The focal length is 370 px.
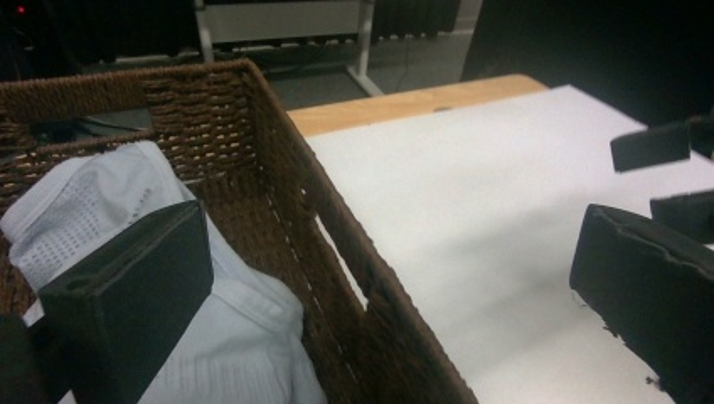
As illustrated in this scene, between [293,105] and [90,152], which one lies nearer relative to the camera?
[90,152]

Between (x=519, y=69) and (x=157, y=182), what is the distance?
1.49m

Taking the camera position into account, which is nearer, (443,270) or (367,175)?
(443,270)

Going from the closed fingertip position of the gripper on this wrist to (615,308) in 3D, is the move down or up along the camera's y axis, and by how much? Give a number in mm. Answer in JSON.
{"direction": "down", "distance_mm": 20}

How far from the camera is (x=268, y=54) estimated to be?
81.87 inches

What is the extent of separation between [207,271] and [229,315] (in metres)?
0.12

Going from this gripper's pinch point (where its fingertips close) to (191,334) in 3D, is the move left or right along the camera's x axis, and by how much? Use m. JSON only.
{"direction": "left", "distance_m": 0.094}

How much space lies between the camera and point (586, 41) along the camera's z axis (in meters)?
1.06

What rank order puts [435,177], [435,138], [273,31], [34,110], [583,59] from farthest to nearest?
1. [273,31]
2. [583,59]
3. [435,138]
4. [435,177]
5. [34,110]

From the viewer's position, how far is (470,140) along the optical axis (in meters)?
0.47

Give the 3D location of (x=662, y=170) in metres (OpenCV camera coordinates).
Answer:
(0.391, -0.041, 0.464)

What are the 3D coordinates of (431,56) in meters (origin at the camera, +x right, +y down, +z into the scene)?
(0.480, -0.943, 2.343)

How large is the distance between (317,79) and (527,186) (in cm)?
168.3

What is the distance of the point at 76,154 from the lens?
0.29 metres

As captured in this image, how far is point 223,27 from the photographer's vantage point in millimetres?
1573

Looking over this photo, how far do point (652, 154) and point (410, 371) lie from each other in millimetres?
220

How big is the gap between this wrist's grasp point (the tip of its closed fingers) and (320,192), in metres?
0.10

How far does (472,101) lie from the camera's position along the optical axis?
0.60 meters

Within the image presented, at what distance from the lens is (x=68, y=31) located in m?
1.69

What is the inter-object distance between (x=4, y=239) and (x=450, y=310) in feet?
1.17

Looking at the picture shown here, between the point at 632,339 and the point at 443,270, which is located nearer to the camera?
the point at 632,339

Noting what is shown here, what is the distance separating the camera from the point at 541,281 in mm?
319

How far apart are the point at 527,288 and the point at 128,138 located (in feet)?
1.17

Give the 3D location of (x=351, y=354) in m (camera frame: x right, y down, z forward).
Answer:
(-0.004, 0.097, 0.233)

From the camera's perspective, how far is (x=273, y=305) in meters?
0.20

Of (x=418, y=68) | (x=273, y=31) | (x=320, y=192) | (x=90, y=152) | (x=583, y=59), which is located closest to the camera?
(x=320, y=192)

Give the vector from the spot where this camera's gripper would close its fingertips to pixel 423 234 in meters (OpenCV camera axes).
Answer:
(0.053, 0.028, 0.234)
